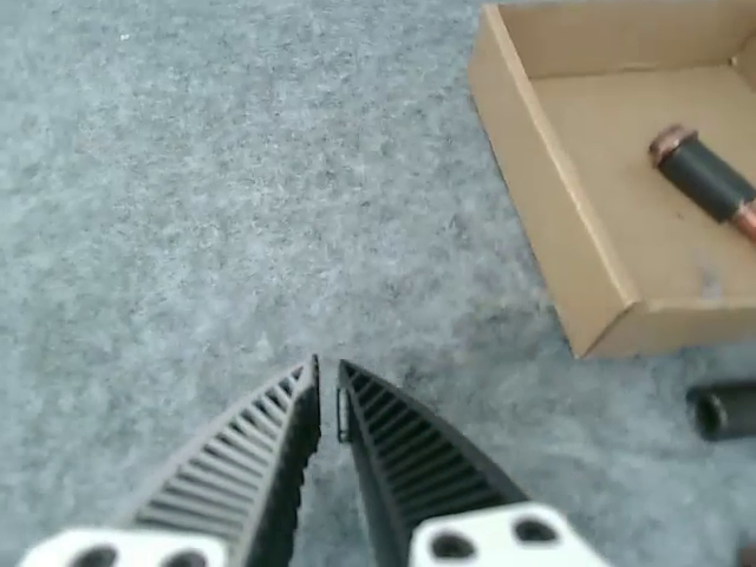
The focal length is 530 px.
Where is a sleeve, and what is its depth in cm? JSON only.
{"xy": [723, 409], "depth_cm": 15.9}
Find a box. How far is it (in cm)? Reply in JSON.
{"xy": [555, 226], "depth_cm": 16.9}
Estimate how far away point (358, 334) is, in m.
0.173
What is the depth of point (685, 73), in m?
0.233
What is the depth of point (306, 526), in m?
0.147
